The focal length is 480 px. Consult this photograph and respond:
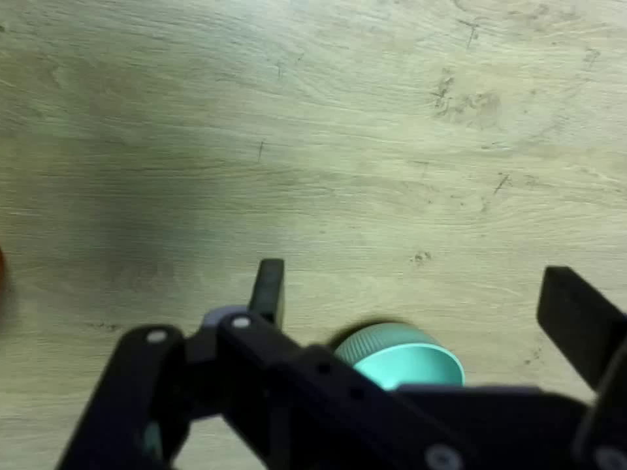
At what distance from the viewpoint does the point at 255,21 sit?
0.354 meters

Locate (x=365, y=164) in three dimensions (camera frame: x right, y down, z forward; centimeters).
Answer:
(4.7, -6.3, 43.1)

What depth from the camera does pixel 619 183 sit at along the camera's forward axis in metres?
0.514

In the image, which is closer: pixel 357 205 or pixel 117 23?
pixel 117 23

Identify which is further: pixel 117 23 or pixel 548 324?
pixel 117 23

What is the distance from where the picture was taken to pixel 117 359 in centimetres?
10.0

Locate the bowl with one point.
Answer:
(396, 352)

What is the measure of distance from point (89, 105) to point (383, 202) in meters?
0.260

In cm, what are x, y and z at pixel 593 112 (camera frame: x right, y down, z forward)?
(27.0, -11.8, 46.4)

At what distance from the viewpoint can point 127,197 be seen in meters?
0.392

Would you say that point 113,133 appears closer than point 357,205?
Yes

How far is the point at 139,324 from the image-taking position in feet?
1.442

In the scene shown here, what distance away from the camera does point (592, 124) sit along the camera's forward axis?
1.542 feet

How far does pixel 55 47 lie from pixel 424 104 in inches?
11.37

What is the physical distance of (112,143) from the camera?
1.212ft

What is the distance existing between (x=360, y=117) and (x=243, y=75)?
0.344ft

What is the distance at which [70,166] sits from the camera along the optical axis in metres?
0.370

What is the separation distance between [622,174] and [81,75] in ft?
1.714
